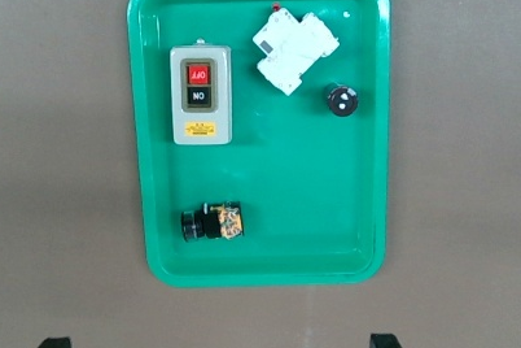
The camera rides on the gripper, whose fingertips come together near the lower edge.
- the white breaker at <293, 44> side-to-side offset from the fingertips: 1.9 inches to the right
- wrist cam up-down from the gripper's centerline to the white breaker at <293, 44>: 5.6 inches up
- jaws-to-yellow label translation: 1.9 inches to the left / 2.3 inches up / 13.6 inches forward
